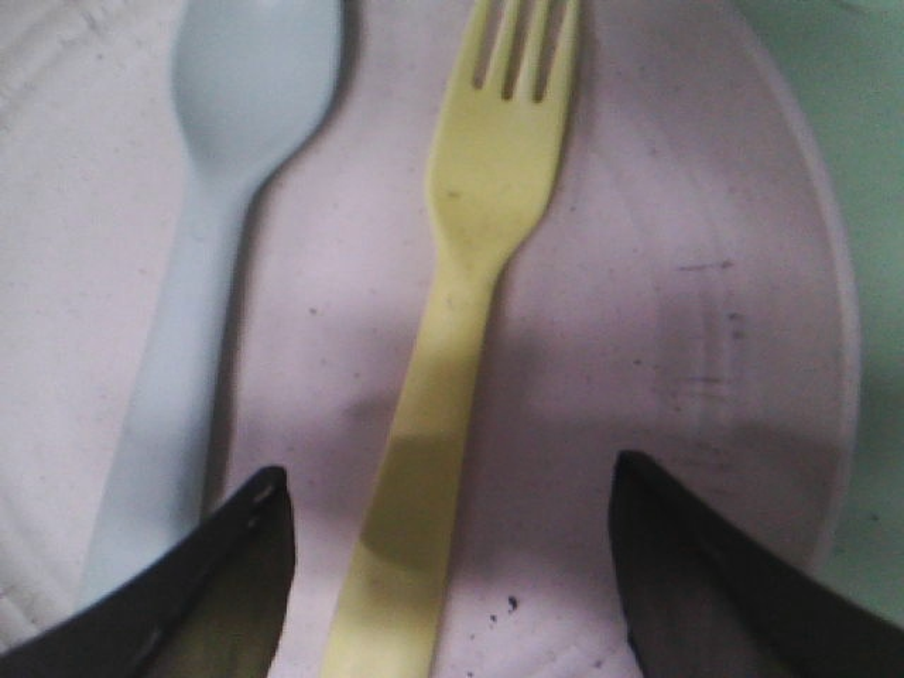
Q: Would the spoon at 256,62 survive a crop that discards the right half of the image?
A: Yes
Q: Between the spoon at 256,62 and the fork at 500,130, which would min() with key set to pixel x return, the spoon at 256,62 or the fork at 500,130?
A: The spoon
